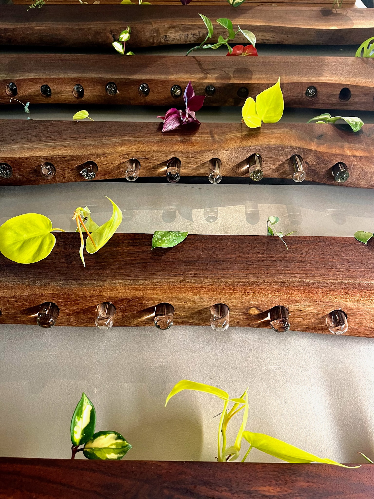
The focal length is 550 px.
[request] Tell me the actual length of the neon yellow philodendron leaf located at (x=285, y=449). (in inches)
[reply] 4.2 inches
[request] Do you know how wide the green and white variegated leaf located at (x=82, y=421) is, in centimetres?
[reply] 2.4 centimetres
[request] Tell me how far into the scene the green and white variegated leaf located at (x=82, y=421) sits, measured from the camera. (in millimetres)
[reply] 523 millimetres
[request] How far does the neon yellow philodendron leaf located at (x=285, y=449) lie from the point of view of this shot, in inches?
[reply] 19.0 inches
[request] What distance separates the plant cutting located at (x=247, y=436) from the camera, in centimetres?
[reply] 50.3 centimetres
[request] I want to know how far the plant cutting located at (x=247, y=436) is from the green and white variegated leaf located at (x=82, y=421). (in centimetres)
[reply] 15.7 centimetres
